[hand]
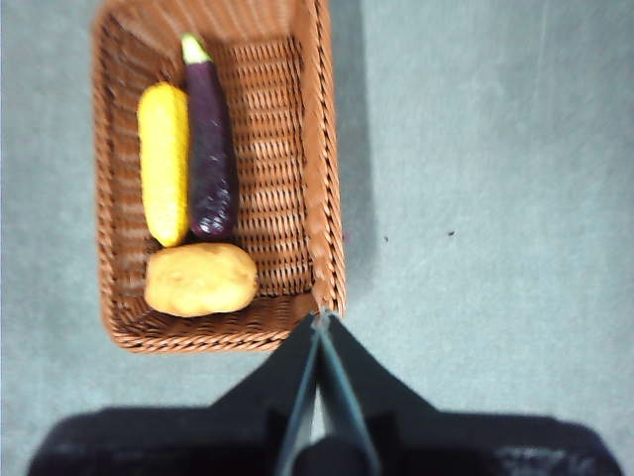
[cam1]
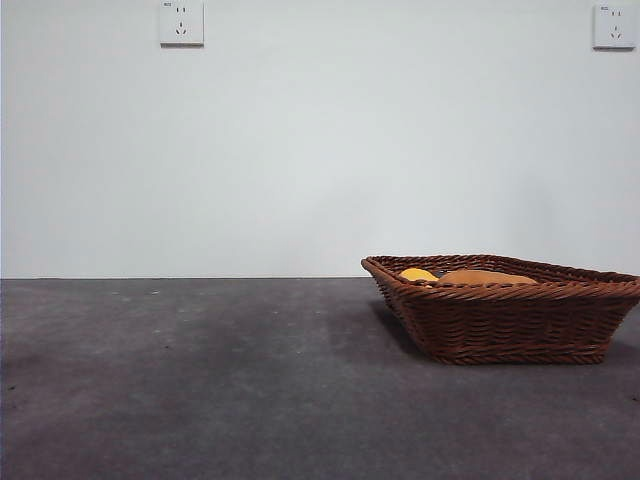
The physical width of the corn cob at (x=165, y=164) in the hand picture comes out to 0.04 m.
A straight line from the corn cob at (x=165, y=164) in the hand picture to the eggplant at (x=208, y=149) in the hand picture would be 0.03 m long.
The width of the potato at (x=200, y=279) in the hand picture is 0.05 m.
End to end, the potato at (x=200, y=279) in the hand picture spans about 0.08 m.
